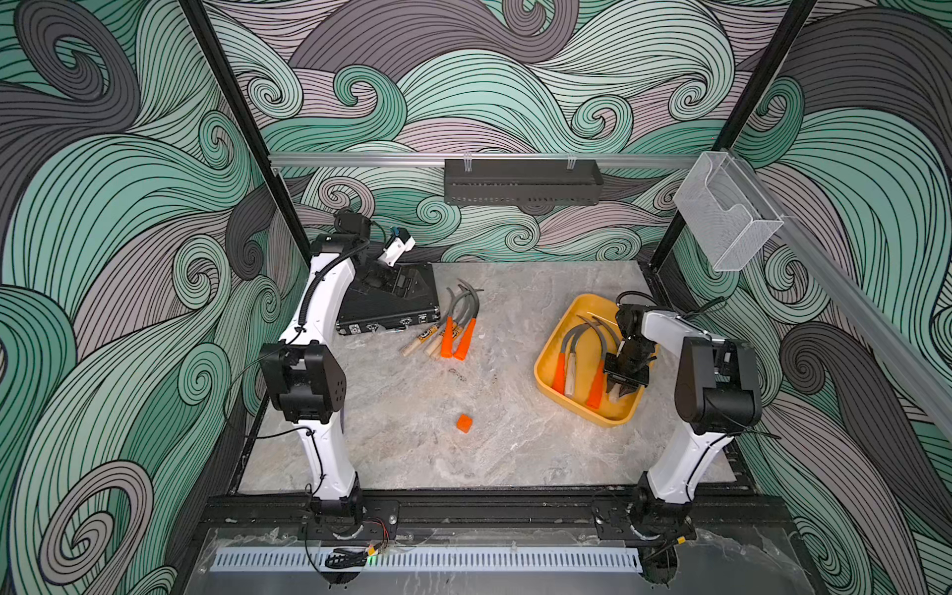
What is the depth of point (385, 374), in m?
0.972
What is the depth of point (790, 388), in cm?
76.4
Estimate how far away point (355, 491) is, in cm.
67.6
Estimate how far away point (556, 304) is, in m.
1.131
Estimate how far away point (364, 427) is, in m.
0.882
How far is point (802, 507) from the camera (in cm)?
73.6
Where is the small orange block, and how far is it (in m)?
(463, 424), 0.860 m
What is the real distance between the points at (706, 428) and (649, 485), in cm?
21.0
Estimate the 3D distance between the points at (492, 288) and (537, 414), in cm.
43.4
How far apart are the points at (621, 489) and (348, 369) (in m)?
0.733
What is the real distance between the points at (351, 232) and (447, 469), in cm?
56.1
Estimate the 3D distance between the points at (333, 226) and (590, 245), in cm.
85.7
